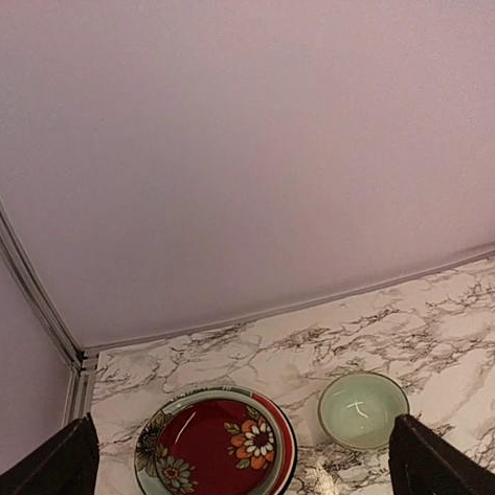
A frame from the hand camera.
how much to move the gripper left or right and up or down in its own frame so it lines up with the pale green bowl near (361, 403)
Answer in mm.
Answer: Right 168 mm, then down 280 mm
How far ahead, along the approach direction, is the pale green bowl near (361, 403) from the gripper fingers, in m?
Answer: About 0.257 m
